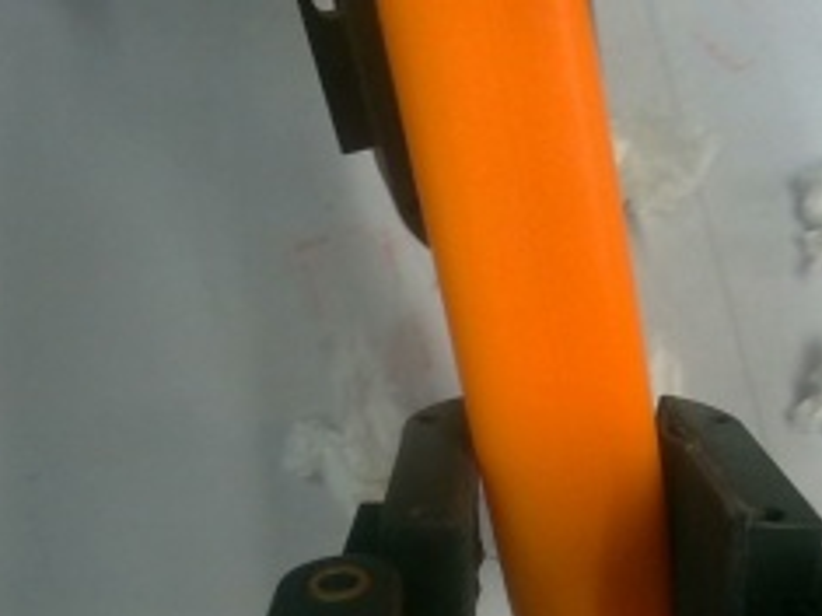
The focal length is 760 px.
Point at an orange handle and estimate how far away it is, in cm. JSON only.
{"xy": [491, 61], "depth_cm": 7.4}
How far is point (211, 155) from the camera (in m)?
0.205
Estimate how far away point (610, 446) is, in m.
0.085
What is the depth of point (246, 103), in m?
0.211
